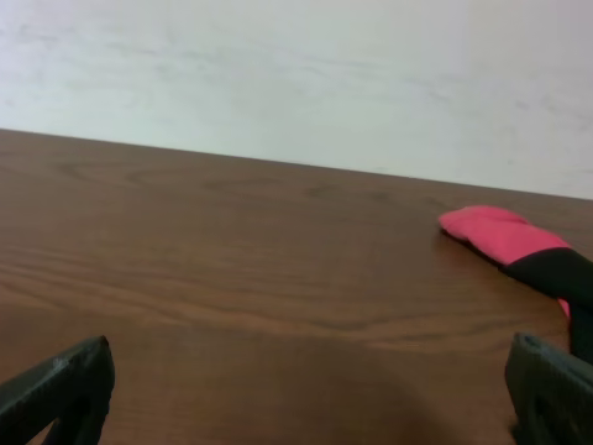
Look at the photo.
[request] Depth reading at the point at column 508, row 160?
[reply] ~587 mm
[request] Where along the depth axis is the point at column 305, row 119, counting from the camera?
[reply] ~579 mm
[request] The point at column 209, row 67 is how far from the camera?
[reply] ~551 mm
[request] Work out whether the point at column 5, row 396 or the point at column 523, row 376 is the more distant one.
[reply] the point at column 523, row 376
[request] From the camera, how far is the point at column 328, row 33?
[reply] ~520 mm
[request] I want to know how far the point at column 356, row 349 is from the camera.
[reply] ~316 mm
